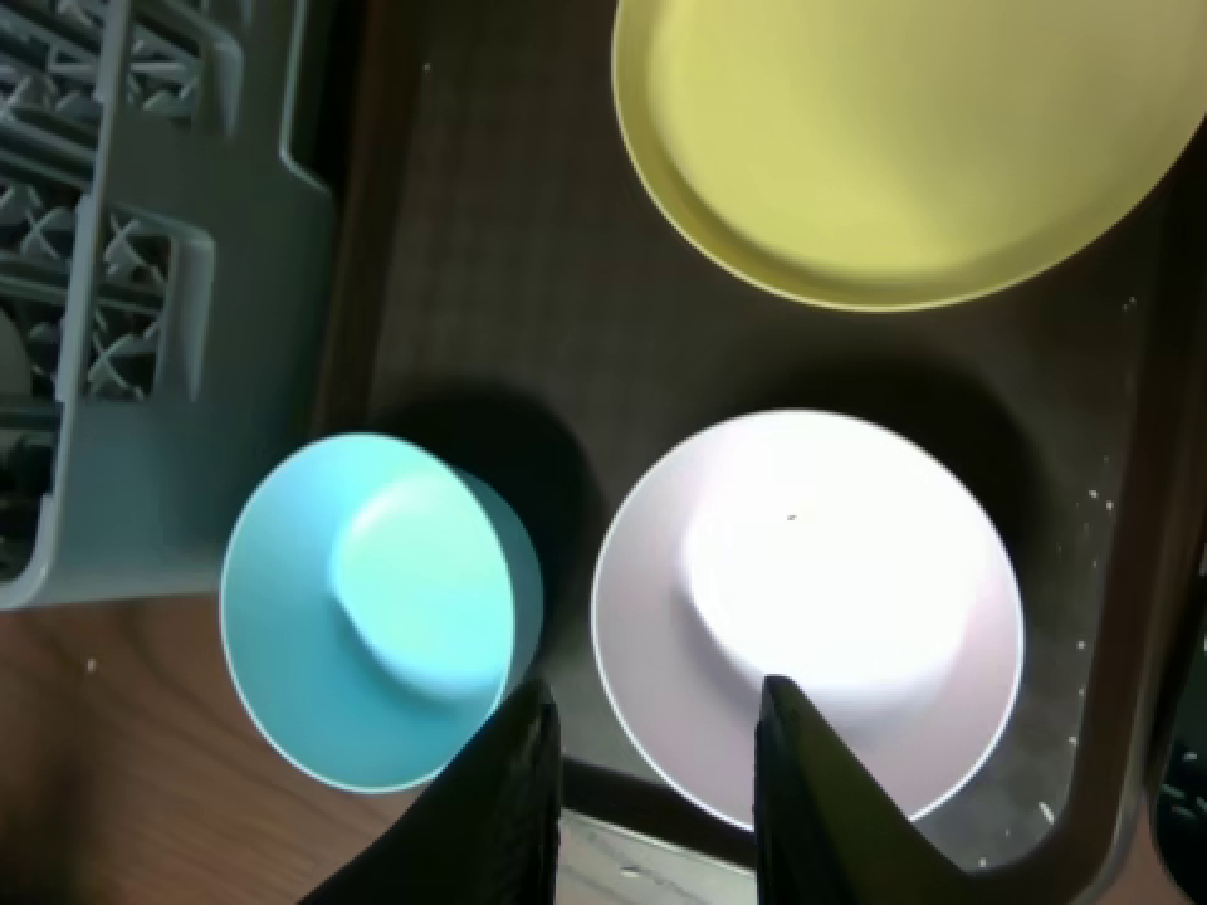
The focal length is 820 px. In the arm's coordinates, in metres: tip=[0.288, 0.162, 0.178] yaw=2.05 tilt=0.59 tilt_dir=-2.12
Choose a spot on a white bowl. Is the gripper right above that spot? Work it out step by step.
White bowl: pixel (808, 564)
Where the gripper would land: (827, 591)
Offset right in the picture ~ -0.007 m
Offset up in the picture ~ 0.009 m
Picture right, in the arm's axes = (cos(yaw), sin(yaw)) = (cos(2.05), sin(2.05)) = (-0.461, 0.887)
Picture up, in the arm's axes = (-sin(yaw), cos(yaw)) = (-0.887, -0.461)
Move = offset right * picture right + offset up * picture up = -0.007 * (-0.461, 0.887) + 0.009 * (-0.887, -0.461) = (-0.005, -0.010) m
Target = tip + move = (0.288, 0.162) + (-0.005, -0.010) = (0.283, 0.152) m
Length of the move = sqrt((-0.005)**2 + (-0.010)**2) = 0.011 m
Lined up (within 0.02 m)? 0.011 < 0.02, so yes
